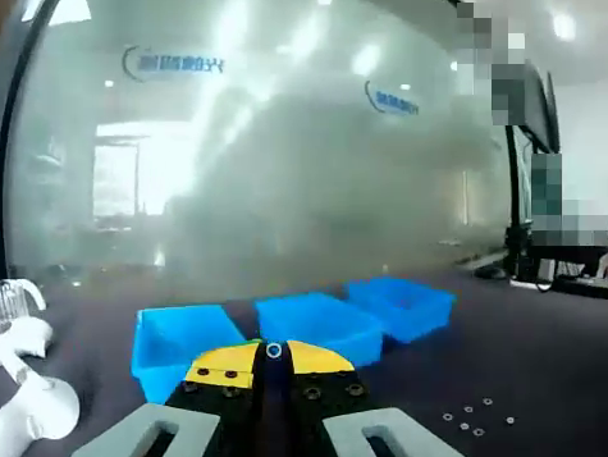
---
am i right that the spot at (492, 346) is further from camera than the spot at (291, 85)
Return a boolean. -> False
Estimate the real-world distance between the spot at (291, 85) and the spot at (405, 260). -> 60.5 cm.
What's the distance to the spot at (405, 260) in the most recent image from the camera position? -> 81.4 cm.
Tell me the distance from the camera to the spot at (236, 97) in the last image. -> 54.2 cm.
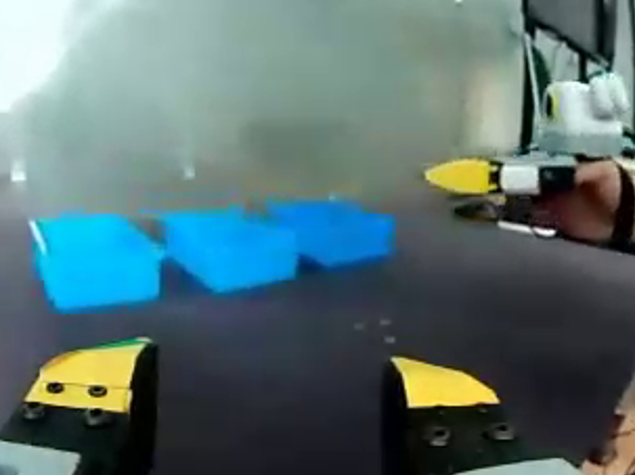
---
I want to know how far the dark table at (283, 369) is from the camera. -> 35.8 cm.
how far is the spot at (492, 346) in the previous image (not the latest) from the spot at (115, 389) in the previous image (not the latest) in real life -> 47.2 cm.
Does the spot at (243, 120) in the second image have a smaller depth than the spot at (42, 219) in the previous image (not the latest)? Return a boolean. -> False
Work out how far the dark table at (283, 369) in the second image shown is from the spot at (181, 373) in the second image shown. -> 8.3 cm.
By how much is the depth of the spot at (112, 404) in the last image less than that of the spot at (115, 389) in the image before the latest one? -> 12.1 cm.
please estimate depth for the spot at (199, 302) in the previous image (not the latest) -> 53.6 cm.
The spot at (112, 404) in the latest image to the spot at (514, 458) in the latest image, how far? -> 7.8 cm.
